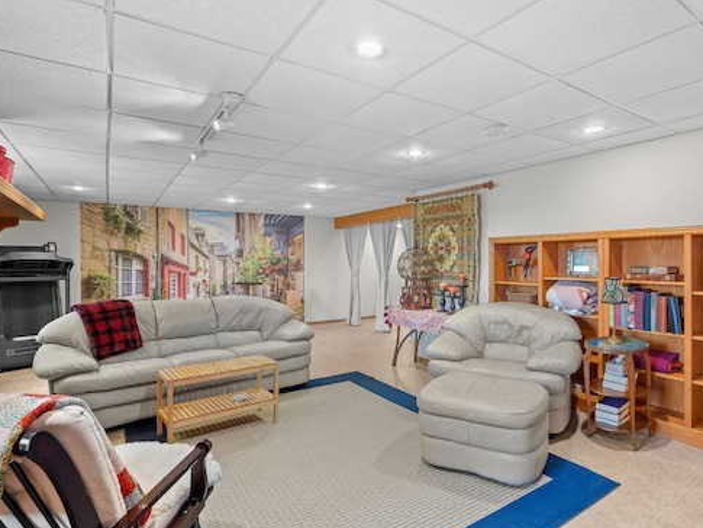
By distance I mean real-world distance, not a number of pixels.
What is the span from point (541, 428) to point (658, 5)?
88.6 inches

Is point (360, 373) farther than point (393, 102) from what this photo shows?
Yes

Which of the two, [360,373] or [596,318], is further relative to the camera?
[360,373]

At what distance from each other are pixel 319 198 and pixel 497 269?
9.70 feet

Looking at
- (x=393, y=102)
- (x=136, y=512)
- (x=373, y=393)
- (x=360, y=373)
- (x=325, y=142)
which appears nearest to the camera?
(x=136, y=512)

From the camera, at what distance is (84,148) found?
3830mm

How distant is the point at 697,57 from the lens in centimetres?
187

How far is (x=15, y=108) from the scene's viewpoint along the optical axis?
2836 mm

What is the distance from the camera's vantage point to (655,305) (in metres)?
3.13

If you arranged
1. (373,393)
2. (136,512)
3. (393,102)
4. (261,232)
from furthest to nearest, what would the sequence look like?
1. (261,232)
2. (373,393)
3. (393,102)
4. (136,512)

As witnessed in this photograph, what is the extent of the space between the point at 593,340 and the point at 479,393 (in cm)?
121

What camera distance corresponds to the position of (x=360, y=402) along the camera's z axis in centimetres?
402

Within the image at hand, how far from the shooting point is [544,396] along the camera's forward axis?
2.62 m

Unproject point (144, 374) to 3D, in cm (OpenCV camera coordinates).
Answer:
(-167, 91, 369)

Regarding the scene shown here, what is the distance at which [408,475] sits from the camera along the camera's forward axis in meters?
2.64

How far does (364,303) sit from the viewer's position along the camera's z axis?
9.34 metres

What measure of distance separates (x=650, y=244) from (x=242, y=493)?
11.7 feet

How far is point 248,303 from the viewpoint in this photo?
4.96 m

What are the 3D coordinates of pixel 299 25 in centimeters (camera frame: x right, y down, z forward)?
(-21, -98, 178)

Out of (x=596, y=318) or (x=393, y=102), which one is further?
(x=596, y=318)

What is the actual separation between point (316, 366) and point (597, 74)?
440cm

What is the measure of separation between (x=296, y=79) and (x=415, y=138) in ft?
4.23

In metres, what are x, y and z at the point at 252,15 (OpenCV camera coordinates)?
(-0.38, -0.98, 1.73)
